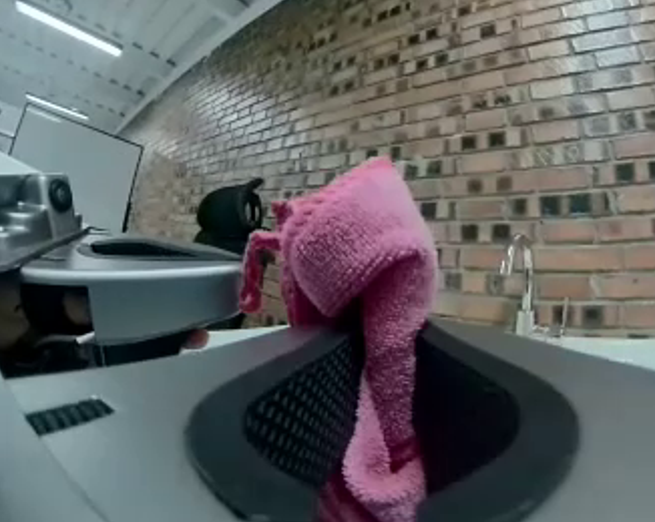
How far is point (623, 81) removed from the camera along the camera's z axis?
398mm

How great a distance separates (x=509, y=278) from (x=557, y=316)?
5.44 inches

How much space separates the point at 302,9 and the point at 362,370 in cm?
172.7

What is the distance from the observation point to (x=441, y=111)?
73.1cm

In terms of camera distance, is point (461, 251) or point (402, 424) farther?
point (461, 251)

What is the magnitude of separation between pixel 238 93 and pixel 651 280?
1.90m

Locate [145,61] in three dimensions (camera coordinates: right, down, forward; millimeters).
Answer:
(-2155, -2024, 2745)

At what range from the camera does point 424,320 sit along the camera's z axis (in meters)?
0.10

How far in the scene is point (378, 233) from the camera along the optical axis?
0.09 meters

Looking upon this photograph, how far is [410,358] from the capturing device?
0.10 m

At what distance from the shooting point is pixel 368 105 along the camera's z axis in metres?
0.91

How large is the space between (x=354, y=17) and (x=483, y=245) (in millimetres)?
1048

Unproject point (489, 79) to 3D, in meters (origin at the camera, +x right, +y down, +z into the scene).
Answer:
(0.427, -0.472, 0.628)

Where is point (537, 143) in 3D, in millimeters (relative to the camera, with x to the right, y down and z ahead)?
(492, -254, 563)

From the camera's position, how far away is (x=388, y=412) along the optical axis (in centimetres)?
10.7

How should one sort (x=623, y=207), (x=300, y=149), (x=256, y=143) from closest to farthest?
(x=623, y=207), (x=300, y=149), (x=256, y=143)

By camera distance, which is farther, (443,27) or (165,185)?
(165,185)

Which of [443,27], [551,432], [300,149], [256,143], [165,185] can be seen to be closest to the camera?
[551,432]

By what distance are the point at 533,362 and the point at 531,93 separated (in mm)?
790

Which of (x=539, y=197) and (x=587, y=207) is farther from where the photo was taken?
(x=539, y=197)

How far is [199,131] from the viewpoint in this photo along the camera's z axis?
1.83m

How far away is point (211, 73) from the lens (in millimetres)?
1865

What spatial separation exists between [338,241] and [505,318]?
692 millimetres
